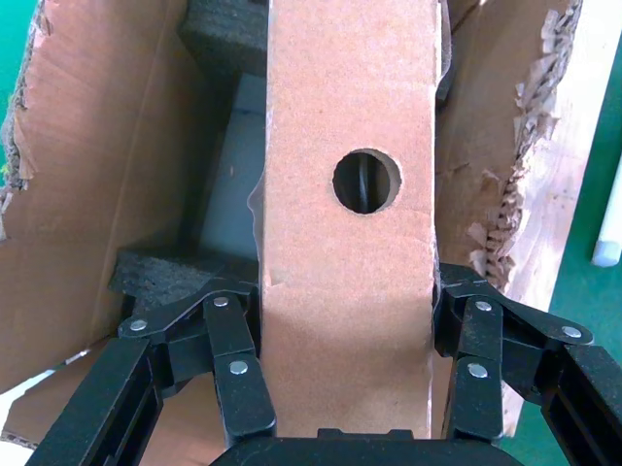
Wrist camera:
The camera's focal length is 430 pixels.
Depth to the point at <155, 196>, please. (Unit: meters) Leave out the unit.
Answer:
0.451
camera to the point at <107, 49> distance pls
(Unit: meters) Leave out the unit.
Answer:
0.313
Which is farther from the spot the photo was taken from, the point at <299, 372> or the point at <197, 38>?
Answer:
point at <197, 38>
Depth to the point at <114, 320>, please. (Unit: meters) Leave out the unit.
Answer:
0.430
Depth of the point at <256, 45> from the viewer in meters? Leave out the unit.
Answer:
0.406
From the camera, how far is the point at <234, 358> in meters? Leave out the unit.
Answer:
0.094
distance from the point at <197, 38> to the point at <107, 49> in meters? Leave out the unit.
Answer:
0.124
